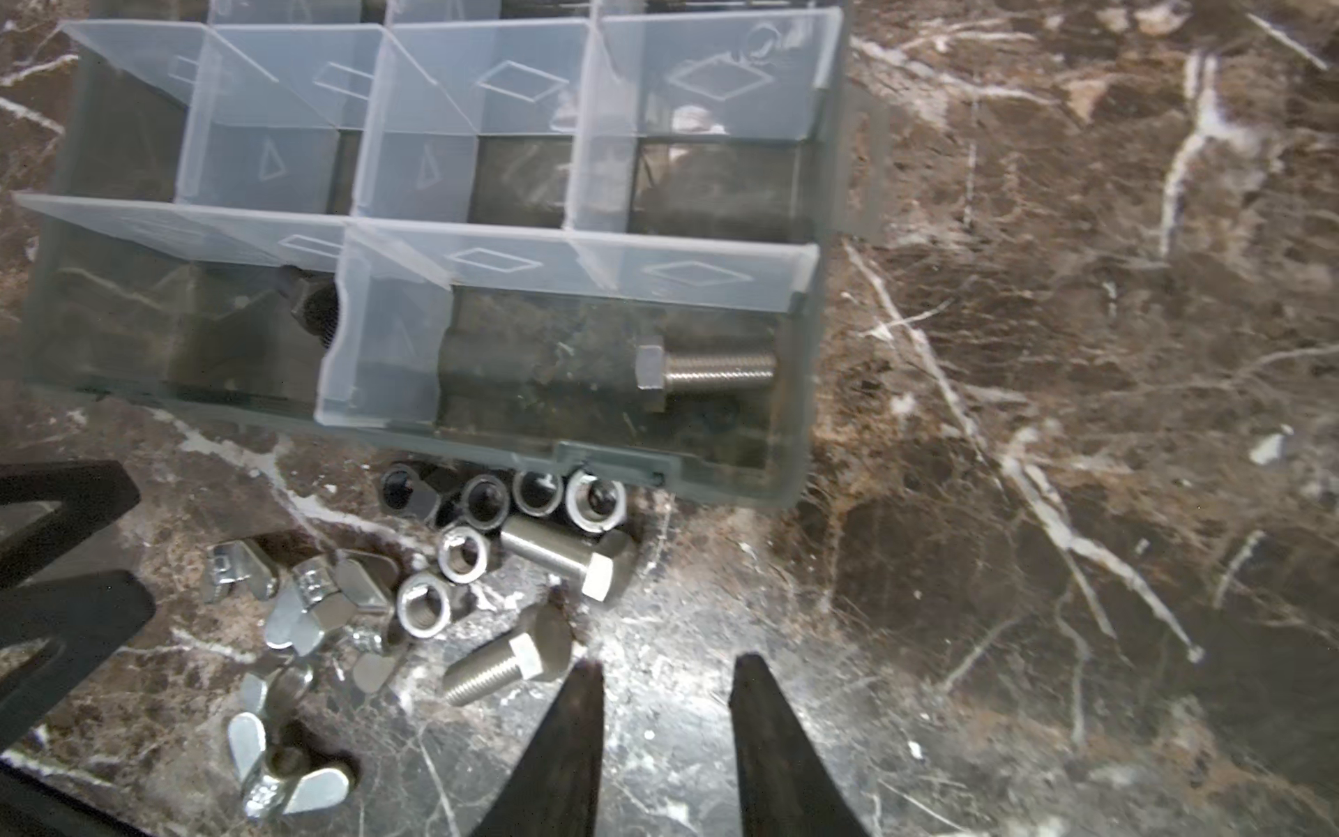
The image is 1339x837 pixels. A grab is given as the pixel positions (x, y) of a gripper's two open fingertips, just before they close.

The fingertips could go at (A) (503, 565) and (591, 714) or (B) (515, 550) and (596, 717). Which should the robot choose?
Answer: A

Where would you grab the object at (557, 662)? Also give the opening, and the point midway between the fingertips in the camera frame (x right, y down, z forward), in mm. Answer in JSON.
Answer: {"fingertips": [[499, 559], [600, 718]], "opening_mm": 68, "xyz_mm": [-47, 81, 182]}

